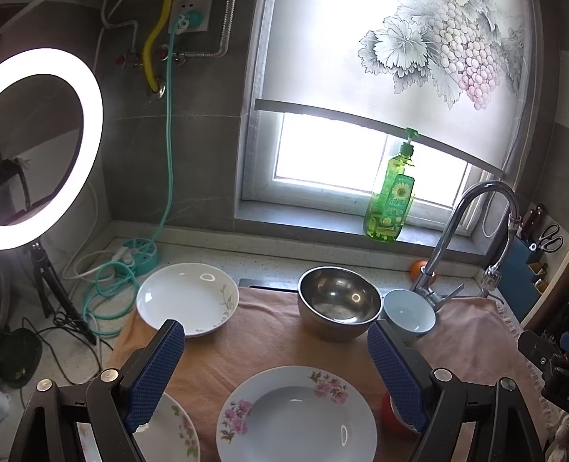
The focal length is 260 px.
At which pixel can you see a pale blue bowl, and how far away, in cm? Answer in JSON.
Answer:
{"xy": [409, 317], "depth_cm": 42.5}

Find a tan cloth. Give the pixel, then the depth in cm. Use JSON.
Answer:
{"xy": [264, 350], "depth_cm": 36.6}

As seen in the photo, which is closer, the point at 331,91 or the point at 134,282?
the point at 134,282

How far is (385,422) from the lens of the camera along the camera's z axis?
26.3cm

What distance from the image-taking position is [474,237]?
2.369 feet

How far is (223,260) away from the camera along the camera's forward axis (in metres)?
0.596

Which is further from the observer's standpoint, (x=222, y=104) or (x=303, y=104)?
(x=303, y=104)

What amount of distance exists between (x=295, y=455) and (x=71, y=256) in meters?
0.581

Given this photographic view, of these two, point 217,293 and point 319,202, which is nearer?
point 217,293

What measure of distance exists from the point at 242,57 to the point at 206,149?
21.2 cm

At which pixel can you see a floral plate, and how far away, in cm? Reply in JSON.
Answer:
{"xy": [296, 436], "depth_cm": 24.8}

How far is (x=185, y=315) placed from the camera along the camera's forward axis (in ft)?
1.300

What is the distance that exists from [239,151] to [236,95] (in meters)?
0.125

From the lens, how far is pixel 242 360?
34.3 centimetres

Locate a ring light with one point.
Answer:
(22, 150)

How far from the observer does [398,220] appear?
575 millimetres

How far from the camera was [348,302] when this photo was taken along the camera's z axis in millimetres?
435

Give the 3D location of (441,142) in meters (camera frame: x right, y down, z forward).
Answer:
(0.413, -0.242, 0.560)

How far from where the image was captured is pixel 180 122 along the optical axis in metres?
0.481

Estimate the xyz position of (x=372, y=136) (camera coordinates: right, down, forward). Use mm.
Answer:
(238, -260, 637)

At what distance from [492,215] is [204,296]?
0.874 meters

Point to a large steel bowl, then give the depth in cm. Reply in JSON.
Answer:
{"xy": [338, 302], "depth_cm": 44.0}

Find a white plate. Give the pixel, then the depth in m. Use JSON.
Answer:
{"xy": [187, 299], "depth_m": 0.427}
